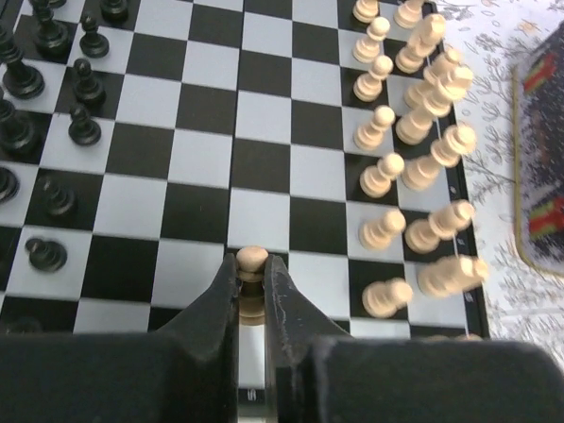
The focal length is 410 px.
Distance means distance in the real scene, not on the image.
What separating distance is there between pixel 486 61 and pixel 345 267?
0.716 feet

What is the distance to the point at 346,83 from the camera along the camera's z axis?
259 millimetres

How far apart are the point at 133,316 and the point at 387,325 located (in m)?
0.123

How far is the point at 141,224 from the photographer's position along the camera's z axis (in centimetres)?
19.6

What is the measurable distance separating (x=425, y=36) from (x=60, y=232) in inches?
9.03

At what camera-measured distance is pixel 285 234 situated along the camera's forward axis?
21.2cm

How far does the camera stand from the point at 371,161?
241 millimetres

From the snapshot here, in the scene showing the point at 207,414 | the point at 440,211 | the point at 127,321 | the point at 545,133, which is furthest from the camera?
the point at 545,133

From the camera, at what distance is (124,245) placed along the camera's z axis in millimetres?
190

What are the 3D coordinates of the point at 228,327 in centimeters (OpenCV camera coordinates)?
(-1.1, 2.4, 8.3)

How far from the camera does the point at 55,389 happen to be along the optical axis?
0.030 metres

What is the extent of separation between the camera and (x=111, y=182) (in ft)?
0.656

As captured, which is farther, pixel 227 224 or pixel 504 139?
pixel 504 139

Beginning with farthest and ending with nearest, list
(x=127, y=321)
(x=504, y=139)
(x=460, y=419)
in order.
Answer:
(x=504, y=139)
(x=127, y=321)
(x=460, y=419)

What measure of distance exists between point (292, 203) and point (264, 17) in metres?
0.131

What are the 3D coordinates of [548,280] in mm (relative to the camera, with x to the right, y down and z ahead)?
(164, 43, 260)

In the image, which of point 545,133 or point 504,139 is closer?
point 545,133

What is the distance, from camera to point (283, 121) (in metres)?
0.238

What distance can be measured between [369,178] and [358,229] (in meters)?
0.029

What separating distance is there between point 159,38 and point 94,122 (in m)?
0.073

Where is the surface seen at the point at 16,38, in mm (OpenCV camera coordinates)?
(-147, -96, 217)

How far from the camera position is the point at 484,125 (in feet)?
0.971

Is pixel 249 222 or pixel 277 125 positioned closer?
pixel 249 222
